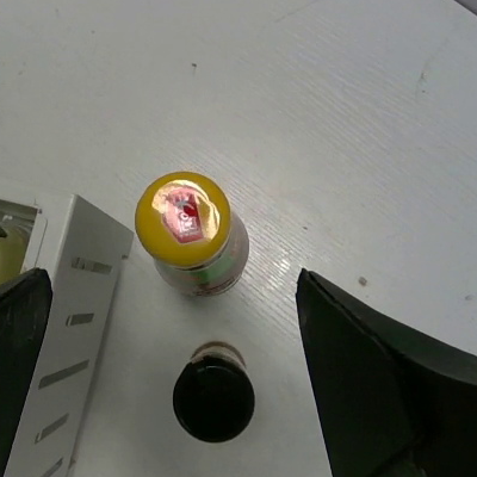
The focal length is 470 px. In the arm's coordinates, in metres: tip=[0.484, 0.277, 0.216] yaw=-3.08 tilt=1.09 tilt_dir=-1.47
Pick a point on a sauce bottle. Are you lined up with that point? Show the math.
Sauce bottle: at (184, 229)
Spot straight below the gripper: (202, 306)
Error right in the image ≈ 0.003 m
Error up in the image ≈ 0.018 m
Image right, in the arm's axes = (cos(yaw), sin(yaw)) = (cos(-3.08), sin(-3.08)) = (-0.998, -0.062)
Image up, in the arm's axes = (-sin(yaw), cos(yaw)) = (0.062, -0.998)
Move = error right × image right + error up × image up = 0.003 × (-0.998, -0.062) + 0.018 × (0.062, -0.998) = (-0.002, -0.018) m
Goal = tip + move = (0.484, 0.277) + (-0.002, -0.018) = (0.482, 0.259) m
Length of the move = √((-0.002)² + (-0.018)²) = 0.018 m
Lined up (within 0.02 m)? 0.018 < 0.02, so yes
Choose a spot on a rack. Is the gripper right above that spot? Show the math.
Rack: at (79, 318)
Spot straight below the gripper: (202, 306)
Error right in the image ≈ -0.067 m
Error up in the image ≈ -0.011 m
Image right, in the arm's axes = (cos(yaw), sin(yaw)) = (cos(-3.08), sin(-3.08)) = (-0.998, -0.062)
Image up, in the arm's axes = (-sin(yaw), cos(yaw)) = (0.062, -0.998)
Move = error right × image right + error up × image up = -0.067 × (-0.998, -0.062) + (-0.011) × (0.062, -0.998) = (0.066, 0.015) m
Goal = tip + move = (0.484, 0.277) + (0.066, 0.015) = (0.550, 0.292) m
Length of the move = √(0.066² + 0.015²) = 0.068 m
Lined up (within 0.02 m)? 0.068 ≥ 0.02, so no
